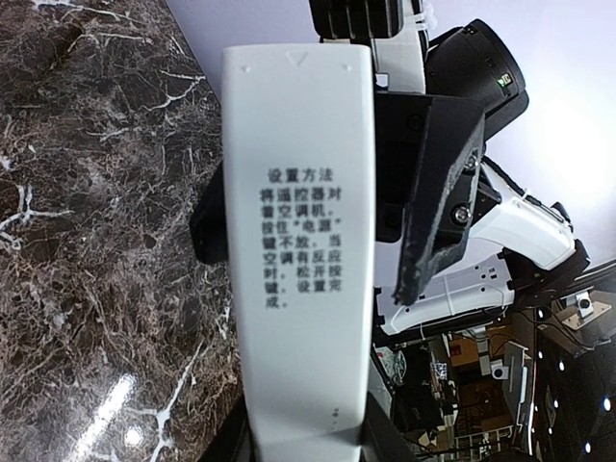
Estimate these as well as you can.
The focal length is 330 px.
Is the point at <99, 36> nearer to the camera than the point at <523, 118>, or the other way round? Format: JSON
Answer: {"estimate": "point at <99, 36>"}
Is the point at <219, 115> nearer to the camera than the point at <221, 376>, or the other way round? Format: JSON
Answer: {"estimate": "point at <221, 376>"}
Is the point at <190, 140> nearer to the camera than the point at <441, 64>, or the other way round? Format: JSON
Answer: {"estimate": "point at <441, 64>"}
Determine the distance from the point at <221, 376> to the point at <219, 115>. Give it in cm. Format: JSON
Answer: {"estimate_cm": 40.4}
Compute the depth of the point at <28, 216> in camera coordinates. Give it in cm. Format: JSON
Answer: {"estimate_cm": 20.5}
